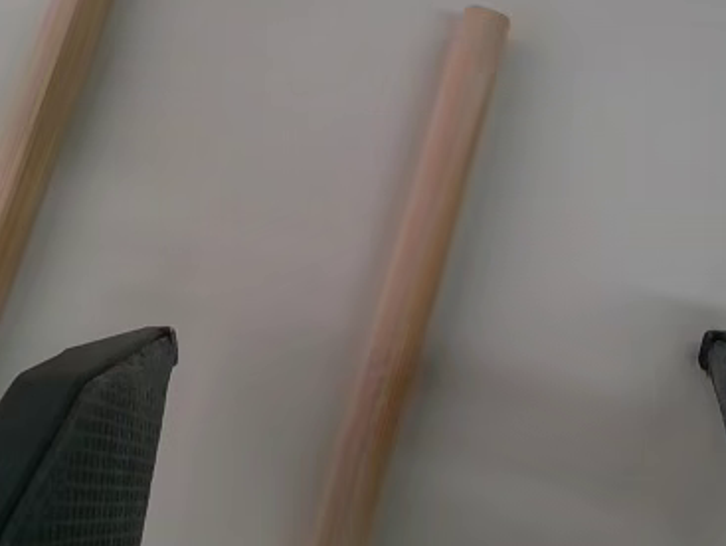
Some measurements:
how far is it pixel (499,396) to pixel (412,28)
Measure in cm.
Estimated: 5.4 cm.
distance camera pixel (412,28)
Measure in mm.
About 114 mm.
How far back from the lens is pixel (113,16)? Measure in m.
Close to 0.124 m.
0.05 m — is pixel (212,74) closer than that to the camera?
no
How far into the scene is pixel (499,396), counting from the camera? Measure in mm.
I'd estimate 103 mm.
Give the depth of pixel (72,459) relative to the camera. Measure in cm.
6.8 cm.
